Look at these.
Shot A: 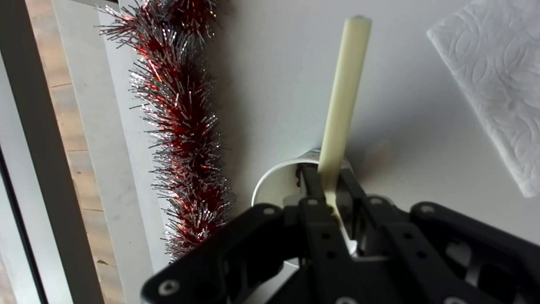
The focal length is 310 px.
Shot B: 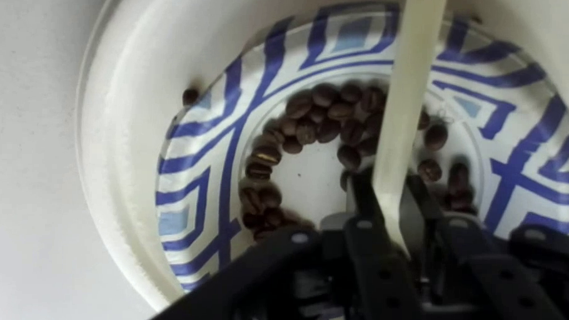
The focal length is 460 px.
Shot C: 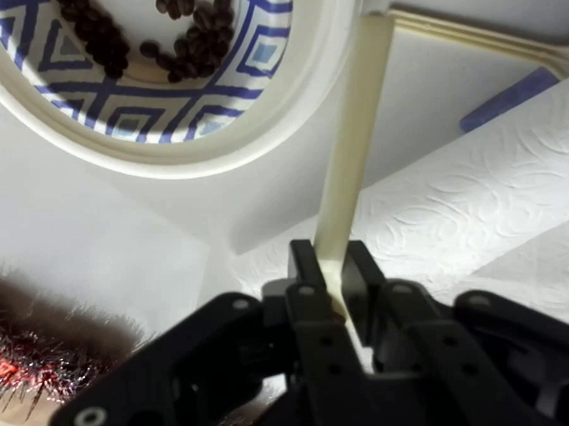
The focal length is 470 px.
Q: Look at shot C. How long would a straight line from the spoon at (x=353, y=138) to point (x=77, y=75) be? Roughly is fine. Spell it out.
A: eighteen centimetres
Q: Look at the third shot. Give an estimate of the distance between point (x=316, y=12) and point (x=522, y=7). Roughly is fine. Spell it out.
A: eleven centimetres
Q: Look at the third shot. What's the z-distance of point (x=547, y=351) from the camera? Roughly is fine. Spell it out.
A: eleven centimetres
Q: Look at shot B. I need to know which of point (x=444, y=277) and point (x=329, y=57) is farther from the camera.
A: point (x=329, y=57)
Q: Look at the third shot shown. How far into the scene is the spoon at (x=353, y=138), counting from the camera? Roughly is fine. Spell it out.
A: fourteen centimetres
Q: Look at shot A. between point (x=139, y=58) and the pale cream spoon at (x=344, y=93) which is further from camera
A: point (x=139, y=58)
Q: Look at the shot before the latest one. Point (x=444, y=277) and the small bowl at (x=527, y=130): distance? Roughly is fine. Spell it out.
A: six centimetres
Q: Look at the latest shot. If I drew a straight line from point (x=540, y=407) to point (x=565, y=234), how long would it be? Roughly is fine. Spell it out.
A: twenty-six centimetres
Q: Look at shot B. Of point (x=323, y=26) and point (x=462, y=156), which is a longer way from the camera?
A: point (x=462, y=156)
